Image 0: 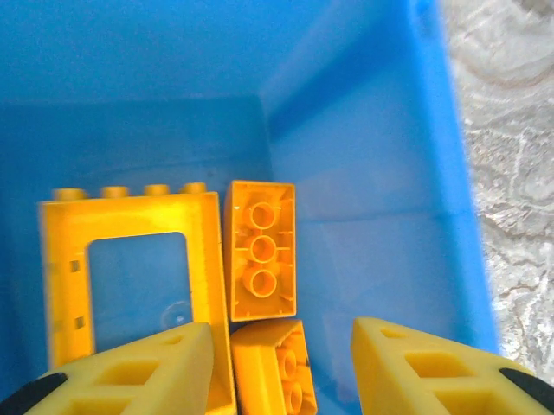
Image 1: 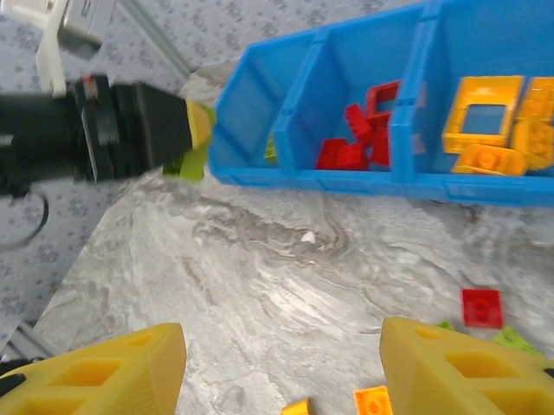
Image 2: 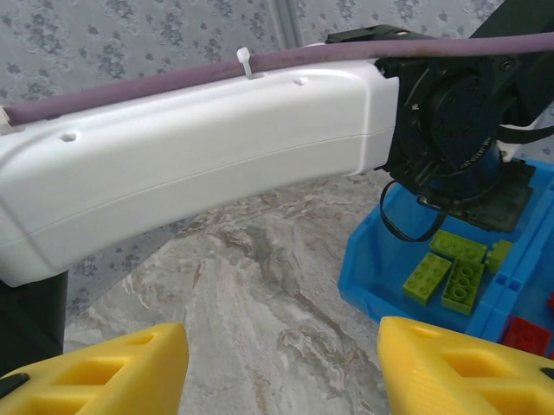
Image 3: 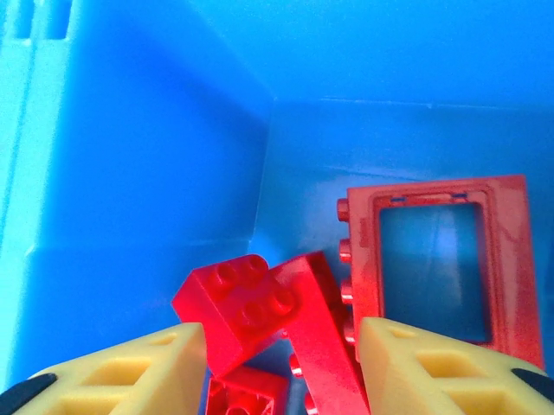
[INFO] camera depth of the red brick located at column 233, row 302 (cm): 11.2
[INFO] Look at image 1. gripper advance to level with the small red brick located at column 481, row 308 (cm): 16.9
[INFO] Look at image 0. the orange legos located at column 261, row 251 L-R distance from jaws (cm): left 0.9
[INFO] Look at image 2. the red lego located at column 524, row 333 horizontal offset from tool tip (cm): right 25.2
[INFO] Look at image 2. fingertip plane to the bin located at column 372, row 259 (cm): 28.5
